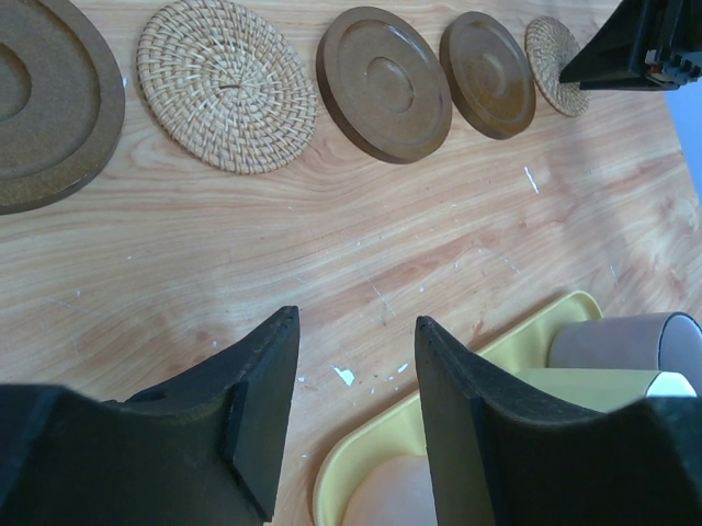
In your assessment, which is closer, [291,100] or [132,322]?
[132,322]

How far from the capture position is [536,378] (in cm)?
26.2

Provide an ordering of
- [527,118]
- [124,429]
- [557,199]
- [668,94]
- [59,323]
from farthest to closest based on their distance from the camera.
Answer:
1. [668,94]
2. [557,199]
3. [527,118]
4. [59,323]
5. [124,429]

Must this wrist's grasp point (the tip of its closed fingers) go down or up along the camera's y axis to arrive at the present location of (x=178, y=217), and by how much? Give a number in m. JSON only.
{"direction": "up", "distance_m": 0.043}

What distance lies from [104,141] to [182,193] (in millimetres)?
40

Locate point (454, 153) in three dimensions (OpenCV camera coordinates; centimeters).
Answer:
(7.5, -8.7, 33.1)

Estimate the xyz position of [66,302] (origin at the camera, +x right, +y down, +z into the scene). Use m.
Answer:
(-0.124, 0.015, 0.180)

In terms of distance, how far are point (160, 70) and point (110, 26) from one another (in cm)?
3.1

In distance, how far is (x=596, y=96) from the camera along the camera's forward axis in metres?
0.48

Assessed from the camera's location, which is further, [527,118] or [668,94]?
[668,94]

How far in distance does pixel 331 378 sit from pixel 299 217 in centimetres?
9.4

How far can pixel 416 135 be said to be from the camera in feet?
0.98

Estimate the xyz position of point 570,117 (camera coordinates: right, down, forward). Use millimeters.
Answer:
(220, -154, 438)

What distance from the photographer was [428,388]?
117 mm

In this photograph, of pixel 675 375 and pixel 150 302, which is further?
pixel 675 375

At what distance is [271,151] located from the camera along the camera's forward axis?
23.8cm

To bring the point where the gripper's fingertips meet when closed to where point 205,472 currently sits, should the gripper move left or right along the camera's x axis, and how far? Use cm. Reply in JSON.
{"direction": "left", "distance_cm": 2.1}

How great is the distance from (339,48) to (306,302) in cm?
16.4

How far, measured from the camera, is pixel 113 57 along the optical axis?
19.5 centimetres

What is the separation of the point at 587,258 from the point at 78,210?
0.41 m

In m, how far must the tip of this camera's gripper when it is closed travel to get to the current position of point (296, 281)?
0.10

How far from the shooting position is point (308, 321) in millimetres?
241

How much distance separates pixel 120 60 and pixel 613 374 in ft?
1.00

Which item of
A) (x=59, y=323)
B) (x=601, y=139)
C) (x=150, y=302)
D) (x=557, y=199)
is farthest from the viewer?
(x=601, y=139)

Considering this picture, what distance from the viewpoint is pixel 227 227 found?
0.22 meters

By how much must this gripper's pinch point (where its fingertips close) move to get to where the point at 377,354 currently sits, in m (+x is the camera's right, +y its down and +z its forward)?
(0.013, 0.035, 0.113)

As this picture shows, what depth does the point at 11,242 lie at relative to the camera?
17.3 cm
